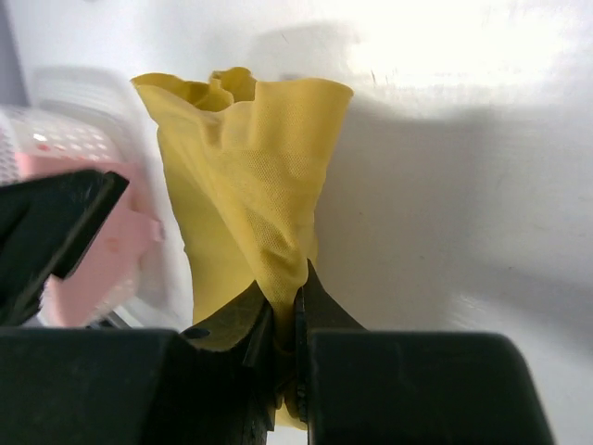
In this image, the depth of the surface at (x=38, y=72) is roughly 47.6 centimetres.
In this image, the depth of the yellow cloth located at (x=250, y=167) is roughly 10.7 centimetres.
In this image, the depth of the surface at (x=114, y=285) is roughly 34.2 centimetres.
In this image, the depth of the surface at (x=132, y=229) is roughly 33.3 centimetres.
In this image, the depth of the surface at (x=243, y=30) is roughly 20.0 centimetres.
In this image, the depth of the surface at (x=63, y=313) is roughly 31.3 centimetres.
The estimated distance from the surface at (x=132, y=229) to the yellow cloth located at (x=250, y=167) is 26.8 centimetres.
